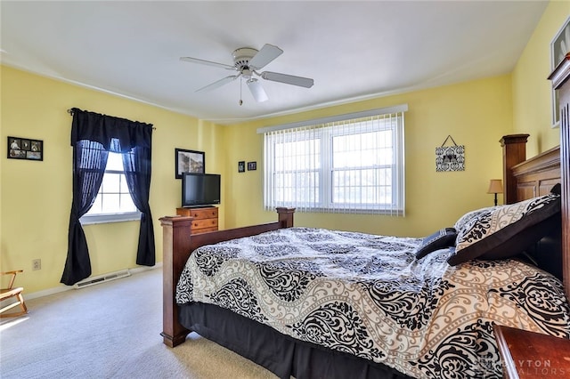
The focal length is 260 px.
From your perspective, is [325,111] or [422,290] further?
[325,111]

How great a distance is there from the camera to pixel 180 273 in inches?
79.4

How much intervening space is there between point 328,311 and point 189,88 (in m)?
3.26

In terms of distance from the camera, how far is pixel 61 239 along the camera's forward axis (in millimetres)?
3229

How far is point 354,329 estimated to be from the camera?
128 centimetres

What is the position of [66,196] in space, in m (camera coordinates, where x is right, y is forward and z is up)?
(-2.72, 3.27, -0.08)

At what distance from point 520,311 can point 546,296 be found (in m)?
0.11

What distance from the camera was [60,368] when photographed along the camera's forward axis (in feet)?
5.85

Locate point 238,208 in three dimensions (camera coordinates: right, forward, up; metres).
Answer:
(-0.94, 5.26, -0.38)

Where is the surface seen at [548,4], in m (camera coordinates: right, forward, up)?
(1.95, 1.94, 1.38)

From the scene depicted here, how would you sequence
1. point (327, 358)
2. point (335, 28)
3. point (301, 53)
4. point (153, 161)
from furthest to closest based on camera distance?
point (153, 161)
point (301, 53)
point (335, 28)
point (327, 358)

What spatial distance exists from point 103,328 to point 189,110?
3.37 meters

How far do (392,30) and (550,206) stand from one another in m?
1.90

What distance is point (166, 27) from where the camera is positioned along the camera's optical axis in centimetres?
219

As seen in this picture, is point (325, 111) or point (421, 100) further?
point (325, 111)

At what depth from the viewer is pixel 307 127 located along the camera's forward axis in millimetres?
4406

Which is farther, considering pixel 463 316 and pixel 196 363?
pixel 196 363

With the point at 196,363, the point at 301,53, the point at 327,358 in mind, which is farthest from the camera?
the point at 301,53

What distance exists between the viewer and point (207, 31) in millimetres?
2246

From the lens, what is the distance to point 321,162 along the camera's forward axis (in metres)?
4.29

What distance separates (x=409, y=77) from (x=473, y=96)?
850mm

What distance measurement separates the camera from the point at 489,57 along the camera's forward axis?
2.71 metres

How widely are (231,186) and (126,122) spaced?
218 cm
